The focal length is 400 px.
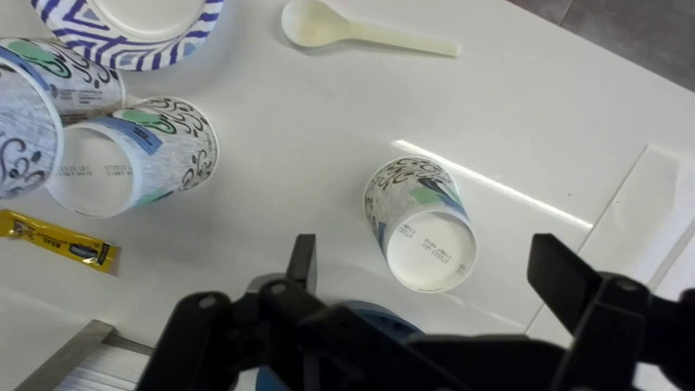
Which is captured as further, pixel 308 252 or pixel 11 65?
pixel 11 65

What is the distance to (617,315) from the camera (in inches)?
3.72

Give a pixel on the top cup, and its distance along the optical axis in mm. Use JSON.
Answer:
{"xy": [24, 136], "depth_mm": 217}

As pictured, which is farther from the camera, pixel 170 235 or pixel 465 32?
pixel 170 235

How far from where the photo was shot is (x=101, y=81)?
0.321m

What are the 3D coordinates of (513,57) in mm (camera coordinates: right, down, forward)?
(135, -117, 329)

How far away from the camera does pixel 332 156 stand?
36.1 centimetres

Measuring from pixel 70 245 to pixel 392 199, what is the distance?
0.316 metres

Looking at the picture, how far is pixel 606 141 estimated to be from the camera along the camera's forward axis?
347 mm

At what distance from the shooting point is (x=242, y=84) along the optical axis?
0.342 m

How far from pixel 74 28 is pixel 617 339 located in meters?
0.379

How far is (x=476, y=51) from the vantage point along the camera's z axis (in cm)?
32.9

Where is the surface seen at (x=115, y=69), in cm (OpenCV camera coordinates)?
(-19.9, -11.0, 33.8)

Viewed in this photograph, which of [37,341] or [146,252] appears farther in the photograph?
[37,341]

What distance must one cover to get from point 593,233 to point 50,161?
0.431 metres

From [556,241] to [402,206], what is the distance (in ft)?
0.442

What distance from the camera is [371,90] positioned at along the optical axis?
0.341 m

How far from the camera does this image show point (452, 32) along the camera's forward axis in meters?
0.325
